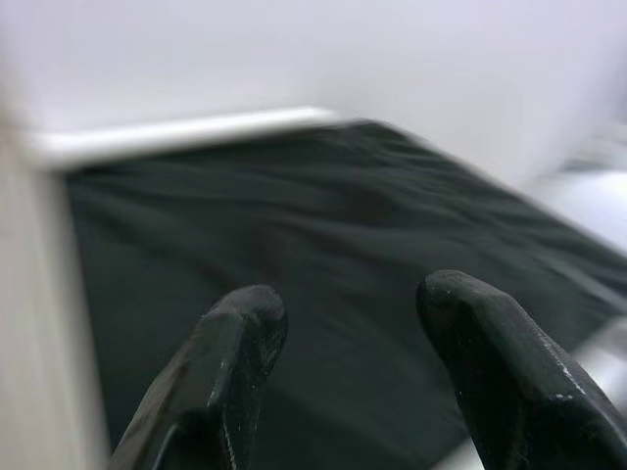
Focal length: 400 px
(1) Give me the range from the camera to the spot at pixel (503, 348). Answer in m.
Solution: The estimated depth of the spot at pixel (503, 348) from the camera is 0.065m.
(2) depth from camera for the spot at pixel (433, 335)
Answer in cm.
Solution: The spot at pixel (433, 335) is at a depth of 9.4cm.
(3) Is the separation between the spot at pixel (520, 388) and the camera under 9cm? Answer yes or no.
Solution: yes
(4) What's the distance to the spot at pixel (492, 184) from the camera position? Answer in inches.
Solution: The spot at pixel (492, 184) is at a depth of 22.0in.
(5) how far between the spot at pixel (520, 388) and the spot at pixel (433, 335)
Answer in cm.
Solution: Measured point to point, the spot at pixel (520, 388) and the spot at pixel (433, 335) are 3.4cm apart.
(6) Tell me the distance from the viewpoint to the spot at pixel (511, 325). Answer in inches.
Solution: From where the picture was taken, the spot at pixel (511, 325) is about 2.7in away.
